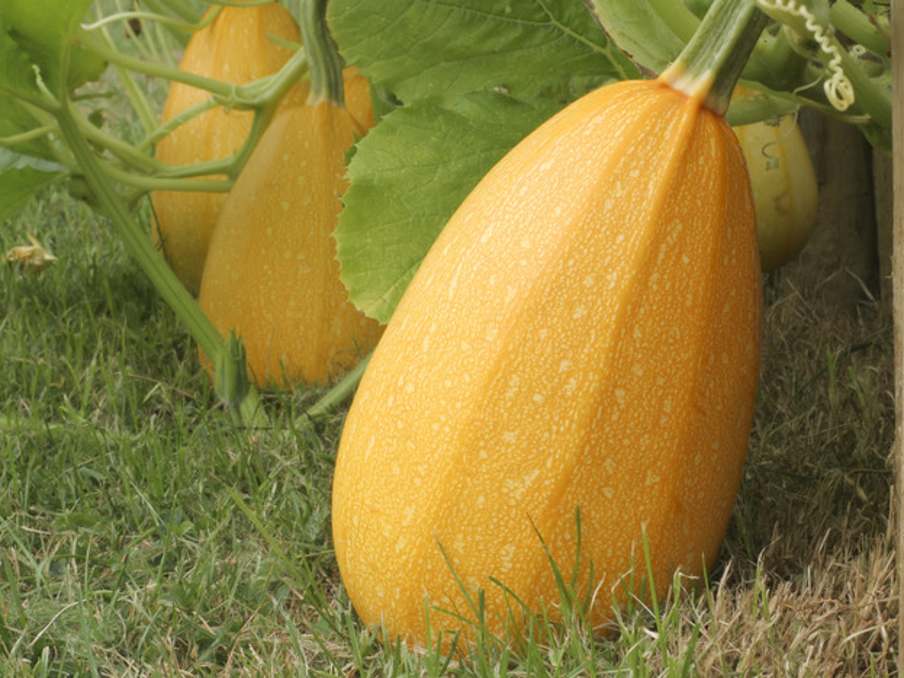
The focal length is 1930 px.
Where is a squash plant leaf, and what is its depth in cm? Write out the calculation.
Pixel: (420, 185)
Opposite edges: (344, 280), (495, 92)
Size in the image = √((495 − 344)² + (280 − 92)²) = 241 px
Real size ≈ 13.3 cm
Depth = focal length × real size / size in the image = 1930 × 13.3 / 241 = 106.5 cm
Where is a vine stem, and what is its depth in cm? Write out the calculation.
Pixel: (148, 256)
Opposite edges: (55, 113), (259, 418)
Size in the image = √((259 − 55)² + (418 − 113)²) = 367 px
Real size ≈ 22.5 cm
Depth = focal length × real size / size in the image = 1930 × 22.5 / 367 = 118.3 cm
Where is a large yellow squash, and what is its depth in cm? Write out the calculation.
Pixel: (559, 378)
Opposite edges: (420, 643), (703, 108)
Size in the image = √((703 − 420)² + (643 − 108)²) = 605 px
Real size ≈ 28.8 cm
Depth = focal length × real size / size in the image = 1930 × 28.8 / 605 = 91.9 cm
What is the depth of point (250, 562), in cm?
103.5
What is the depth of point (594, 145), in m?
0.918
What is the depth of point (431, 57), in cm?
106.2
